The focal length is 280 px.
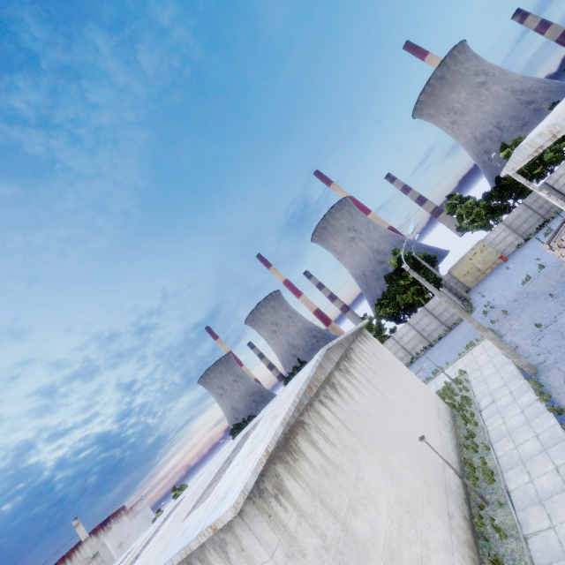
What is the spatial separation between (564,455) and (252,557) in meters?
12.0

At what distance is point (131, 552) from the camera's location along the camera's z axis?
62.4 ft

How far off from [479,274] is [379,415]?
1364 inches

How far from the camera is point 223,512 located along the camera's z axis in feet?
20.6

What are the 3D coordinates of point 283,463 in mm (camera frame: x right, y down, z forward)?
(39, 5337, 8352)

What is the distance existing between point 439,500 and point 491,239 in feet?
121

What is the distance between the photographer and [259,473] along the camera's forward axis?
7672 mm

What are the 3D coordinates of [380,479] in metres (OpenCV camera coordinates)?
(3.55, 7.12, 10.19)

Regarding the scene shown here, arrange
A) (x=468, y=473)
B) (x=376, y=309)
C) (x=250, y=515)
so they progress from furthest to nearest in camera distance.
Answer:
(x=376, y=309), (x=468, y=473), (x=250, y=515)

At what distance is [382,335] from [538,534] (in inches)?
1172

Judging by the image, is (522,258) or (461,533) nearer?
(461,533)

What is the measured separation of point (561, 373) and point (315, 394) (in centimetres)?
1251

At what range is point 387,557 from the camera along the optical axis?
8.01 m

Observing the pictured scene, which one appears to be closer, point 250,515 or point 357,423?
point 250,515

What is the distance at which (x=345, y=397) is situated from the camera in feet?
42.0

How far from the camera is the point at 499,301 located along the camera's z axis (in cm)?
2761

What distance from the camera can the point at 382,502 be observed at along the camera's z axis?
943cm

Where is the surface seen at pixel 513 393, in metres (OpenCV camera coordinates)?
(12.75, 6.12, 15.60)

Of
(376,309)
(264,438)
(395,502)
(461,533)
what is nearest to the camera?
(264,438)

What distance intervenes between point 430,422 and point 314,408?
9079mm

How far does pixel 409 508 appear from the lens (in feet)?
32.7

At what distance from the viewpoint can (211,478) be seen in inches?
497

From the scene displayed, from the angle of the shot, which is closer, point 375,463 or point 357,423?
point 375,463
